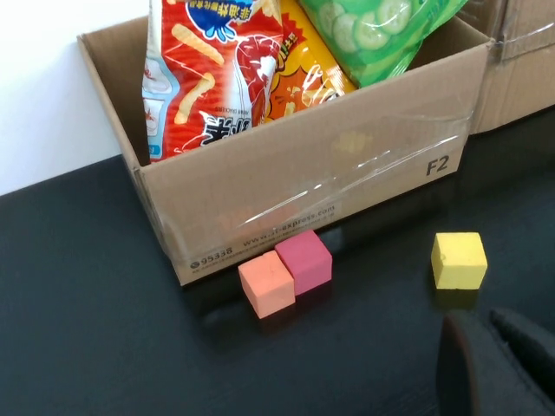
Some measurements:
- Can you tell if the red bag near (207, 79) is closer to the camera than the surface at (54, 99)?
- Yes.
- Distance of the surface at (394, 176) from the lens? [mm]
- The camera is 508 mm from the surface at (394, 176).
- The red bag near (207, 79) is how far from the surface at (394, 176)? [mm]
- Approximately 210 mm.
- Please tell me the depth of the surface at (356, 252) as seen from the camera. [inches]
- Approximately 19.5 in.
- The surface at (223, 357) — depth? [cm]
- The camera is 43.2 cm from the surface at (223, 357).
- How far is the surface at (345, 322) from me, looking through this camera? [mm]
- Looks like 445 mm.
